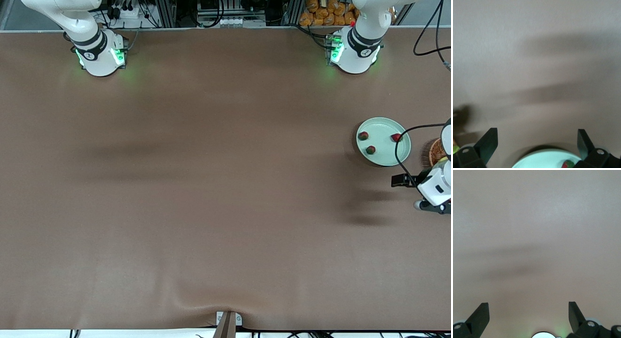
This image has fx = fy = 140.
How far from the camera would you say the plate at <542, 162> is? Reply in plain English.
Roughly 303 millimeters.
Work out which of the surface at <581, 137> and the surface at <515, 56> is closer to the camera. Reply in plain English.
The surface at <581, 137> is nearer the lens.
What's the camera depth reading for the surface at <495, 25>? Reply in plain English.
About 228 millimeters from the camera.
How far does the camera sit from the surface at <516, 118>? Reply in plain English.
Roughly 278 millimeters from the viewpoint.
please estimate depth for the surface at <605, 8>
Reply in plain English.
That's 216 millimeters.
